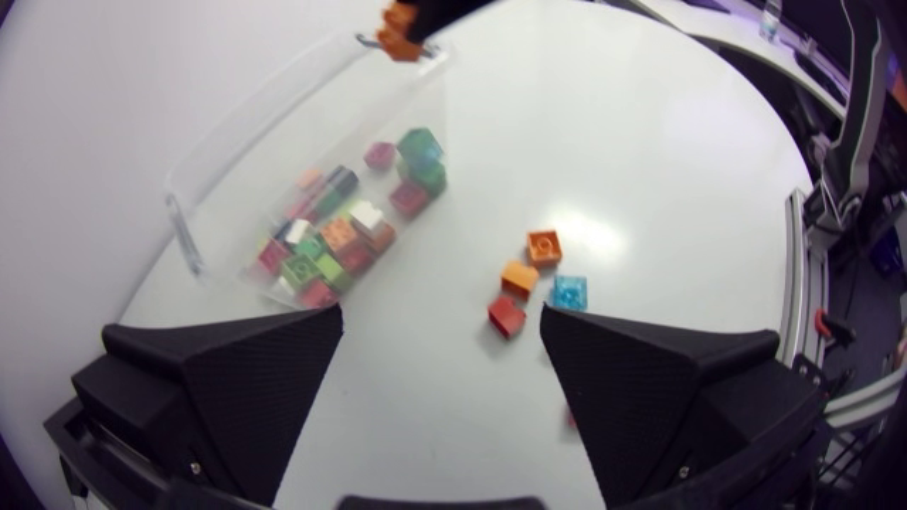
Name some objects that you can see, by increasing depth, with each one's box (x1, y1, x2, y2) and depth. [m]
- clear plastic bin: [166, 33, 449, 309], 0.200 m
- red toy block: [258, 239, 291, 276], 0.216 m
- white toy block: [283, 220, 312, 245], 0.227 m
- green toy block: [316, 188, 343, 218], 0.239 m
- green toy block: [295, 235, 326, 261], 0.252 m
- green toy block: [281, 255, 317, 292], 0.253 m
- red toy block: [488, 296, 526, 339], 0.271 m
- orange toy block: [320, 217, 359, 256], 0.273 m
- blue translucent toy block: [551, 276, 587, 312], 0.280 m
- orange toy block: [502, 261, 539, 300], 0.285 m
- green toy block: [315, 254, 354, 292], 0.290 m
- red toy block: [299, 279, 337, 309], 0.293 m
- green toy block: [397, 128, 442, 171], 0.298 m
- white toy block: [350, 200, 384, 239], 0.299 m
- orange toy block: [527, 231, 563, 268], 0.317 m
- red toy block: [339, 244, 374, 275], 0.319 m
- red toy block: [390, 180, 428, 217], 0.336 m
- orange toy block: [366, 222, 395, 255], 0.342 m
- green toy block: [411, 163, 446, 197], 0.356 m

